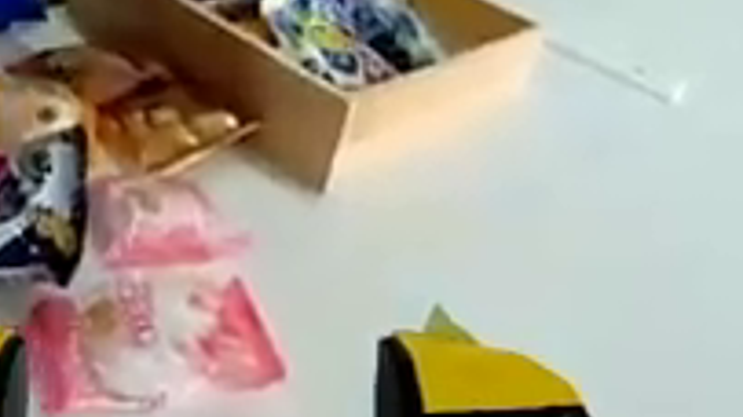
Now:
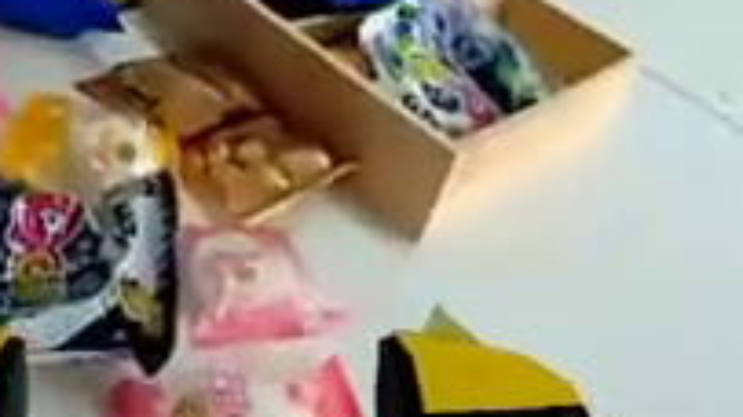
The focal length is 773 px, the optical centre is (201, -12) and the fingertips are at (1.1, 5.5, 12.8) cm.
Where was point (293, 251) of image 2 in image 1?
[201, 195]
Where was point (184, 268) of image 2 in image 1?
[96, 204]
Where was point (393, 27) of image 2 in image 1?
[293, 2]
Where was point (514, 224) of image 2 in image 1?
[420, 180]
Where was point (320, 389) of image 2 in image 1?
[222, 301]
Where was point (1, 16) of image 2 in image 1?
out of view
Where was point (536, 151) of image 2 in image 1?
[435, 110]
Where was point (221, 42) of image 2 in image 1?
[139, 27]
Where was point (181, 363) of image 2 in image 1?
[89, 276]
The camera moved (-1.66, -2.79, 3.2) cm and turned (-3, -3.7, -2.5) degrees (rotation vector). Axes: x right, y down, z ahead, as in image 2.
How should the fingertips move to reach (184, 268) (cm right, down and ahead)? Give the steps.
Same point in image 1: (96, 204)
Lens distortion: small
Corrected for the turn = (96, 204) rotated by (3, 3.7, 2.5) degrees = (139, 156)
Shift in y = 156 - 268 = -112 px
Pixels from centre = 156 - (-12) = 168 px
Depth = (focal length × move down - pixels from centre × move ahead) / shift = (773 × (-2.79) - 168 × 3.2) / (-112) = (-2156.67 - 537.6) / (-112) = -2694.27 / (-112) = 24.1 cm
Right of the camera ≈ -0.6 cm
Down from the camera ≈ 9.2 cm
Offset = (right, down, depth) - fingertips = (-0.6, 9.2, 24.1) - (1.1, 5.5, 12.8) = (-1.7, 3.7, 11.3) cm
If I closed now, would that point be between the fingertips? no
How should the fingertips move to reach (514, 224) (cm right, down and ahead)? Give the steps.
Same point in image 1: (420, 180)
Lens distortion: too large to triangulate
Estimated depth ≈ 30.5 cm
Right of the camera ≈ 13.6 cm
Down from the camera ≈ 10.3 cm
Offset = (right, down, depth) - fingertips = (13.6, 10.3, 30.5) - (1.1, 5.5, 12.8) = (12.5, 4.8, 17.7) cm
If I closed now, would that point be between the fingertips? no
